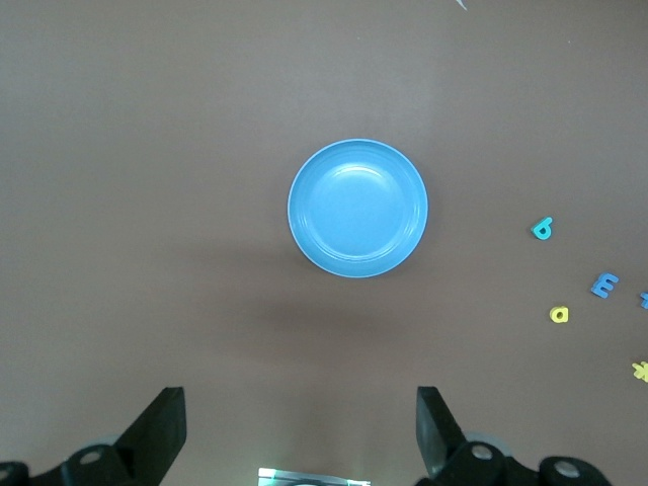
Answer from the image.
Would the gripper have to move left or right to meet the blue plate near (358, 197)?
Right
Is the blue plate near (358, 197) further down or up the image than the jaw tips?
Up
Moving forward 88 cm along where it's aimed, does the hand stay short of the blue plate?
No
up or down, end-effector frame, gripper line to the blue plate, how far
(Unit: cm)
Up by 9.8 cm
